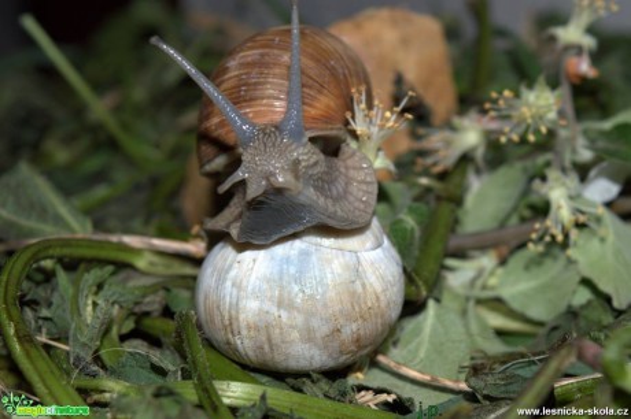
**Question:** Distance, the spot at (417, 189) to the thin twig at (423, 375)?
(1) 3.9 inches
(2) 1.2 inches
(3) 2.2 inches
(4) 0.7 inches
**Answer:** (3) 2.2 inches

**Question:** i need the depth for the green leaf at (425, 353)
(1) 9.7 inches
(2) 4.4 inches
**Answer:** (1) 9.7 inches

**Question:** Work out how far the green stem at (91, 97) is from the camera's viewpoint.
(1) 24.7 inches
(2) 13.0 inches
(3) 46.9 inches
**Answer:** (2) 13.0 inches

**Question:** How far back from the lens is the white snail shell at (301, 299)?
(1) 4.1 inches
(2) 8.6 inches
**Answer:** (2) 8.6 inches

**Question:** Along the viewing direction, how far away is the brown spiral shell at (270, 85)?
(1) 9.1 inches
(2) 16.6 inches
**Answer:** (1) 9.1 inches

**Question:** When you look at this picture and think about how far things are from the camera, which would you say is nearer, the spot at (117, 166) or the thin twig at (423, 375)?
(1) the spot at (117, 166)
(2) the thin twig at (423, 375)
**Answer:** (2) the thin twig at (423, 375)

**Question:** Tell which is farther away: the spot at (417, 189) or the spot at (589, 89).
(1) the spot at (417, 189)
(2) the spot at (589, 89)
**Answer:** (2) the spot at (589, 89)

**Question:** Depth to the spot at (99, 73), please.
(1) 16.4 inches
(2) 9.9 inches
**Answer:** (1) 16.4 inches

